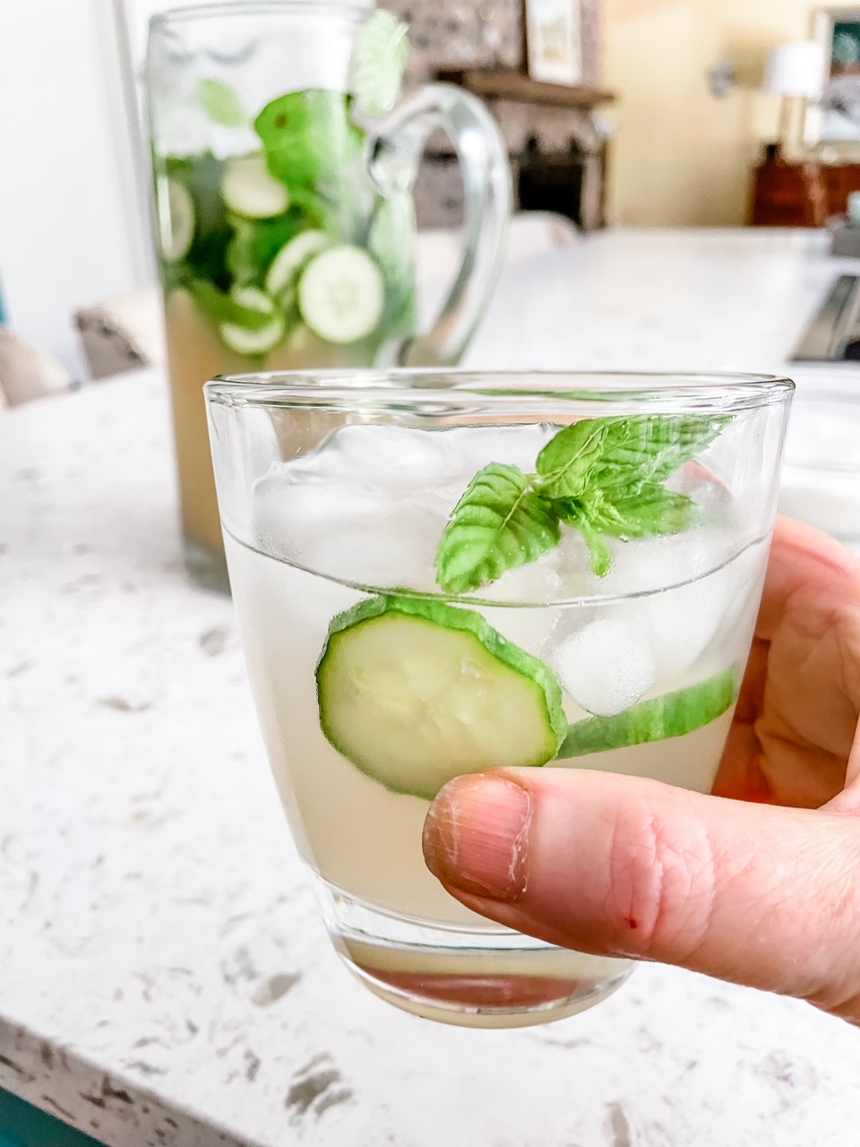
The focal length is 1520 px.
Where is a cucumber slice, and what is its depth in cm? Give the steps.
Location: (434, 695)
Opposite edges: (316, 668), (566, 728)
Size in the image = √((566 - 316)² + (728 - 668)²) = 257 px
True size ≈ 3.8 cm
Depth = focal length × true size / size in the image = 1520 × 3.8 / 257 = 22.5 cm
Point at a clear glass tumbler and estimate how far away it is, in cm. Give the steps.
Location: (485, 623)
Opposite edges: (356, 971), (577, 375)
Size in the image = √((577 - 356)² + (971 - 375)²) = 636 px
True size ≈ 9.7 cm
Depth = focal length × true size / size in the image = 1520 × 9.7 / 636 = 23.2 cm
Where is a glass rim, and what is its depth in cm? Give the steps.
Location: (496, 390)
Opposite edges: (208, 390), (790, 390)
Size in the image = 790 - 208 = 582 px
True size ≈ 8.8 cm
Depth = focal length × true size / size in the image = 1520 × 8.8 / 582 = 23.0 cm
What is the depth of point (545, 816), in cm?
21.1
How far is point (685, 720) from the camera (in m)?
0.240
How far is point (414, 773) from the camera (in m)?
0.229
